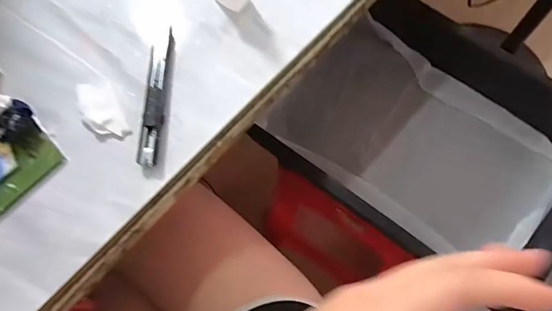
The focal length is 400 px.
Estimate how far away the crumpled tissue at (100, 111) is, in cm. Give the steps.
Edges: (77, 85), (130, 134)
Real span ≈ 5.9 cm
Span in the image = sqrt((130 - 77)^2 + (134 - 85)^2) = 72 px
Distance = focal length * real span / span in the image = 400 * 5.9 / 72 = 32.8 cm
